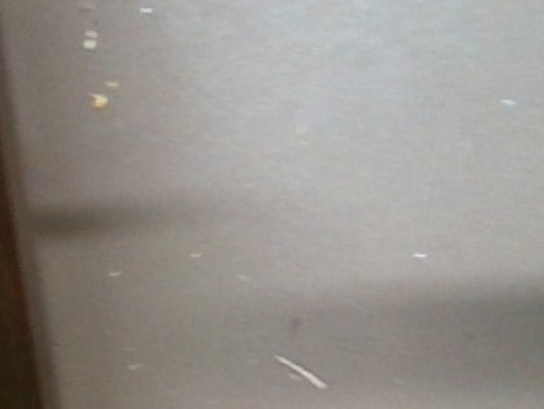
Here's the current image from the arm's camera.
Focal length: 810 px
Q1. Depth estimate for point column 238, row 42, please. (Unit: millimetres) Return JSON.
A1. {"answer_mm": 244}

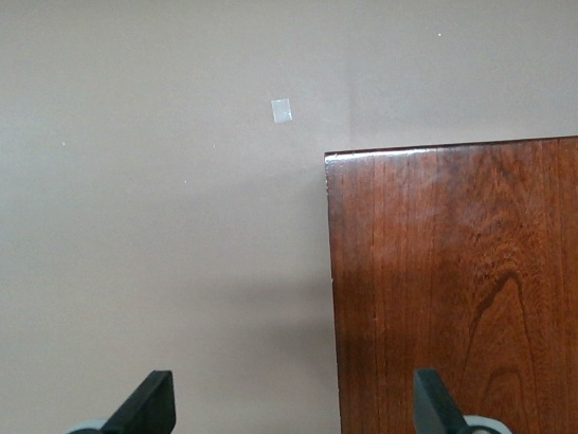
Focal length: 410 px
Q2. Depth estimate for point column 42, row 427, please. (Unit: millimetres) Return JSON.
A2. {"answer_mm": 633}

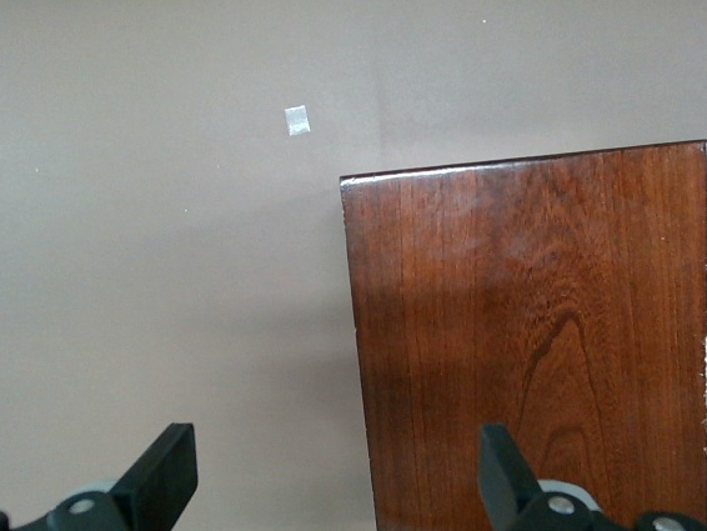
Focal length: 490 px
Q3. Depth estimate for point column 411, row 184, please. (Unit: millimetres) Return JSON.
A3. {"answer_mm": 342}

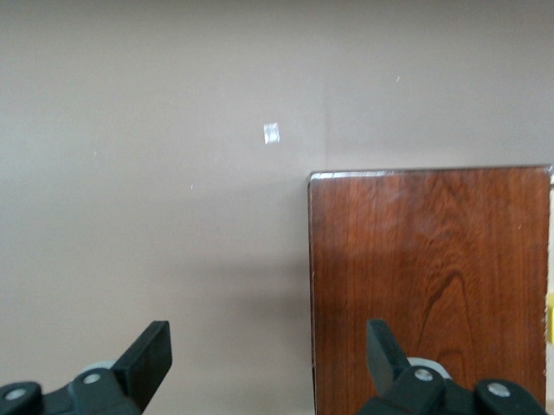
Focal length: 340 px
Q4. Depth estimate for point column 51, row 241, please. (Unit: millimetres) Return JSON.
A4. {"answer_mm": 603}

